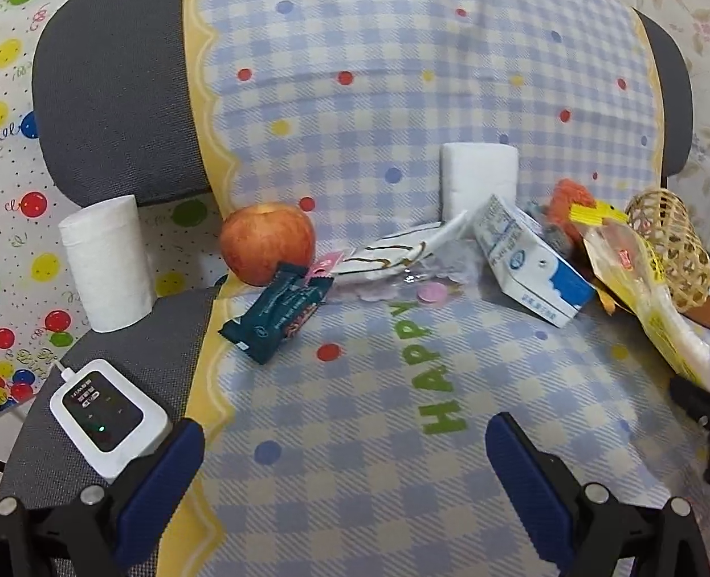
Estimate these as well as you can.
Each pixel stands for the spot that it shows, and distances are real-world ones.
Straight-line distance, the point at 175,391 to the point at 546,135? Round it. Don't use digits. forty-two centimetres
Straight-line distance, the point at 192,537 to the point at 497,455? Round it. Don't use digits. fourteen centimetres
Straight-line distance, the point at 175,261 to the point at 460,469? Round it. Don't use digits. forty-six centimetres
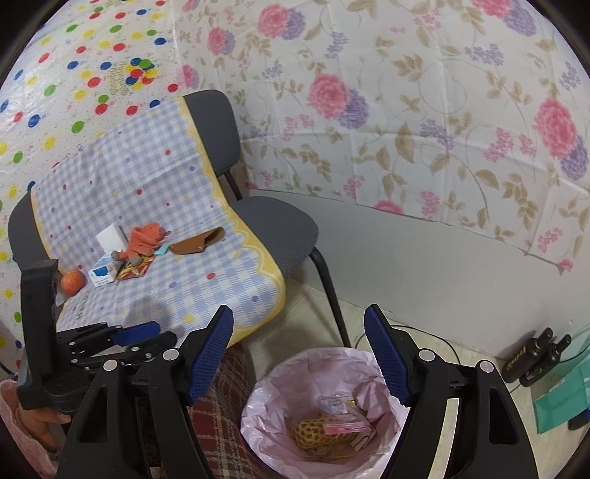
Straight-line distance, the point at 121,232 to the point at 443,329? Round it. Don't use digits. ninety-eight centimetres
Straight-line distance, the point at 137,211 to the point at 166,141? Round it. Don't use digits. twenty centimetres
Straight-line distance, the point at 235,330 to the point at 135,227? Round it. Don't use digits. thirty-nine centimetres
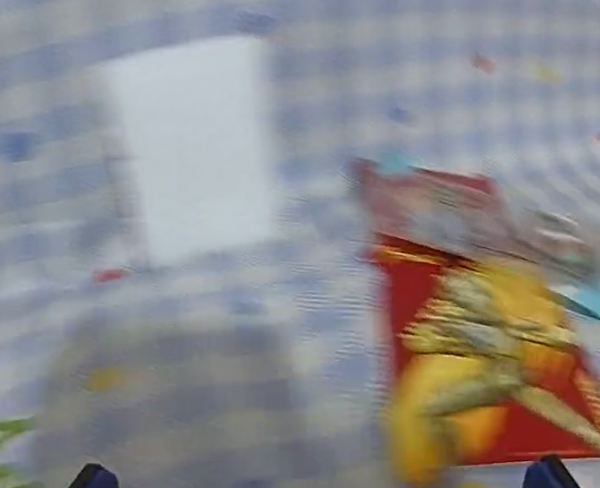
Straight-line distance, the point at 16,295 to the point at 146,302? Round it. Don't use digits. eight centimetres
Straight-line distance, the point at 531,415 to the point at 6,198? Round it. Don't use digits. twenty-five centimetres
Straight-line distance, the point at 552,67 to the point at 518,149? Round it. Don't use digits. six centimetres
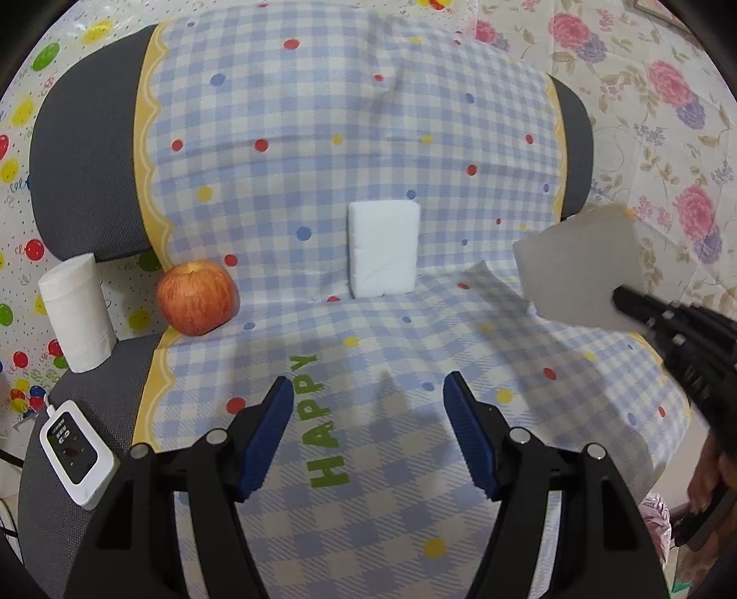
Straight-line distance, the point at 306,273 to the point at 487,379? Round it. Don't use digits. twenty-one centimetres
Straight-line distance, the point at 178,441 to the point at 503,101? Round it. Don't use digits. fifty-one centimetres
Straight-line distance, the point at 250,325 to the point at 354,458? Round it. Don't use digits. sixteen centimetres
